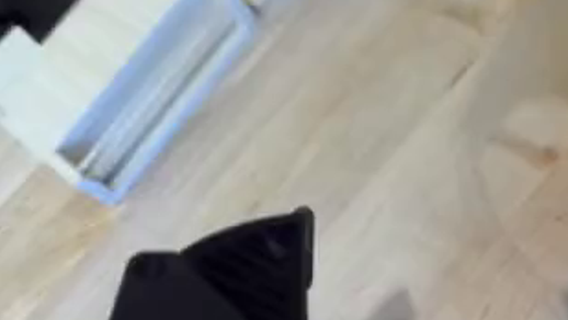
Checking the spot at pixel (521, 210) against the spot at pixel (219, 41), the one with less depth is the spot at pixel (521, 210).
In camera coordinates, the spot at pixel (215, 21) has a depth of 521 mm.
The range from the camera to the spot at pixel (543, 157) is 426 mm.
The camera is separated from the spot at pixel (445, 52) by 467 mm.
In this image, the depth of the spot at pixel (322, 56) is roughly 494 mm.
